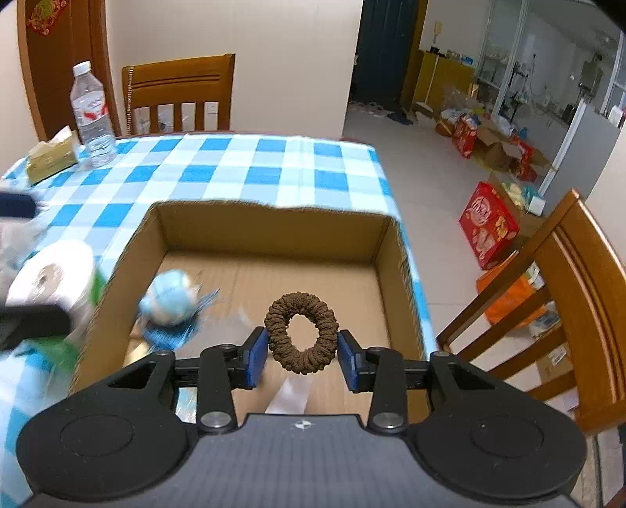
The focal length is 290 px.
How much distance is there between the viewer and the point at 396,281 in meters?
0.250

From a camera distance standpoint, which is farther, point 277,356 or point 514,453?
point 277,356

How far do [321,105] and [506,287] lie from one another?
1.766m

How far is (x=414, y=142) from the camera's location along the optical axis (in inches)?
95.10

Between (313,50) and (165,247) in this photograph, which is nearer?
(165,247)

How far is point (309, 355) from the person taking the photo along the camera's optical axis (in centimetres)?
15.4

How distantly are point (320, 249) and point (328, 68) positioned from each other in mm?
1815

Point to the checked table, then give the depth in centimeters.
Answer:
[243, 164], 46.3 centimeters

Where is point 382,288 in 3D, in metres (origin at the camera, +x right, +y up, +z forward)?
(0.079, -0.021, 0.288)

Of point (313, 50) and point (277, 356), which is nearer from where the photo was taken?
point (277, 356)

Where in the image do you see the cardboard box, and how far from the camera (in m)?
(274,231), 0.292 m

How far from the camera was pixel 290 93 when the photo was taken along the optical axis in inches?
67.83

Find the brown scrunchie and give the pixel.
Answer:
(301, 332)

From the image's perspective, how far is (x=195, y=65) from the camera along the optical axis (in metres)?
0.669

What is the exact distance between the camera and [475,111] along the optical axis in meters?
2.581

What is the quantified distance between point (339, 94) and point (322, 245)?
183.7 cm

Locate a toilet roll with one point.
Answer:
(51, 278)

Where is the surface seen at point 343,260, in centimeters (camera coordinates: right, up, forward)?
(4.4, 0.8, 32.0)

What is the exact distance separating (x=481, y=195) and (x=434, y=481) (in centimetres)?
174.4

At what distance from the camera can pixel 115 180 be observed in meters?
0.420

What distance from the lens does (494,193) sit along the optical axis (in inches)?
53.00
